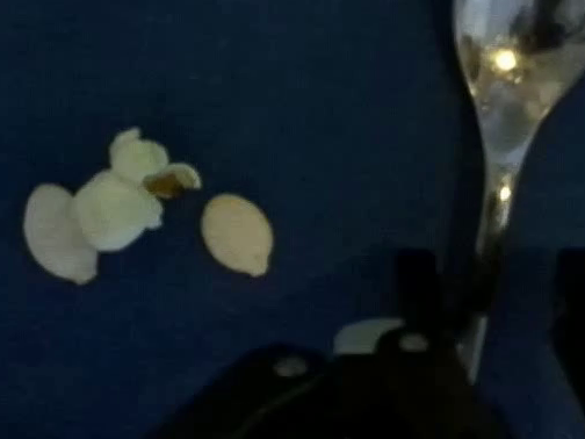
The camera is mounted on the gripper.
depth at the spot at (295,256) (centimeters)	17.4
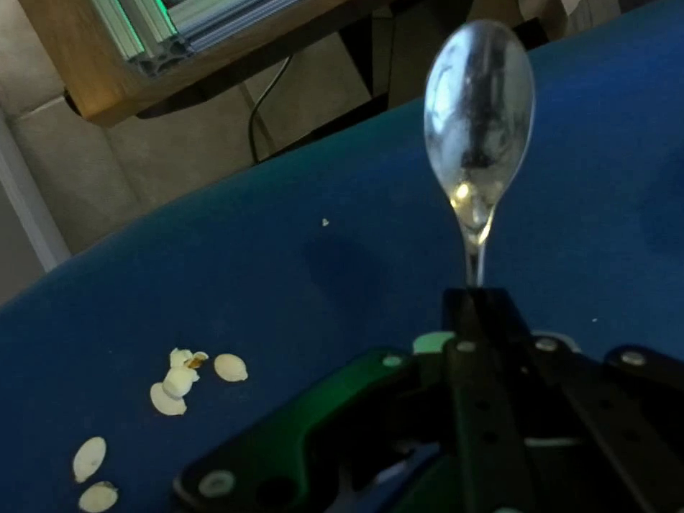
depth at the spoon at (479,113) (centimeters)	15.9
